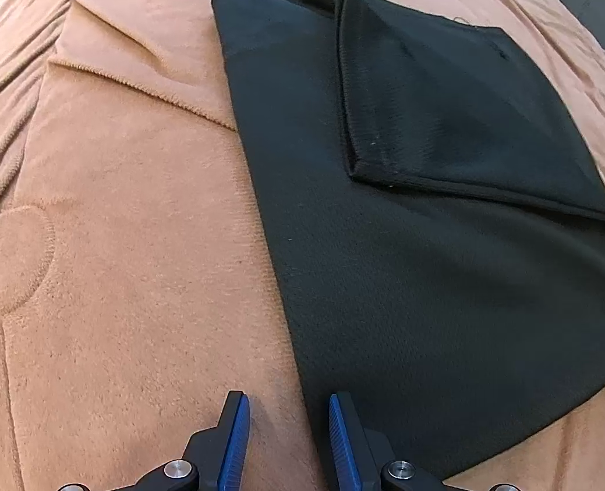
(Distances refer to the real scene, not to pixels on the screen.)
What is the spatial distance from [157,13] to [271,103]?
5.67 inches

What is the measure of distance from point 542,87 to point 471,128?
0.441 ft

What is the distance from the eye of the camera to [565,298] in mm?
144

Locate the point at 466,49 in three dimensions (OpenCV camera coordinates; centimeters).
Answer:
(12.3, -15.3, 22.2)

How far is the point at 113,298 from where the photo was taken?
0.413 ft

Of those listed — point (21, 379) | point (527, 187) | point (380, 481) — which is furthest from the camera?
point (527, 187)

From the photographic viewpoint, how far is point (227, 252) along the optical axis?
0.141 m

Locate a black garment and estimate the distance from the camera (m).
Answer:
(430,255), 0.141 m

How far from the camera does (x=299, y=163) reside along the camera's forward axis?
0.507 ft

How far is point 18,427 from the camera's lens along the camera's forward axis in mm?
96

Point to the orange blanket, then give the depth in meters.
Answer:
(80, 255), 0.130 meters

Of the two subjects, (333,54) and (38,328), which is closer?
(38,328)

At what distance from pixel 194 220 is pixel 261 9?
0.167m

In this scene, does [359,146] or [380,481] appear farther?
[359,146]

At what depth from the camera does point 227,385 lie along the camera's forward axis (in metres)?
0.120

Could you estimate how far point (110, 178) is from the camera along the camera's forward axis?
0.483 feet

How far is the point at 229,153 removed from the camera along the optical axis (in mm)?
162

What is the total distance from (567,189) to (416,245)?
115 millimetres

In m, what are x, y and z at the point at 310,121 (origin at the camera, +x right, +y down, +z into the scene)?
(0.004, -0.059, 0.164)
